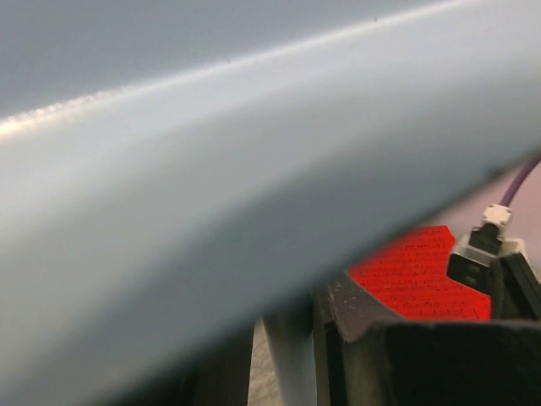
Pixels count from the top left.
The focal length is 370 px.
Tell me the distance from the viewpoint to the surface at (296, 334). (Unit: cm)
12.7 cm.
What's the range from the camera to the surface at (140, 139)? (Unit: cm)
11.2 cm.
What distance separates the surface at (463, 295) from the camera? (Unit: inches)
22.8 in.
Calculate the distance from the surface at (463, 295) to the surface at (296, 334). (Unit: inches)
22.1 in.
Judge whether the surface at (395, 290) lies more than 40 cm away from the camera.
Yes.
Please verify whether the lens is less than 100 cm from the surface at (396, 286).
Yes.
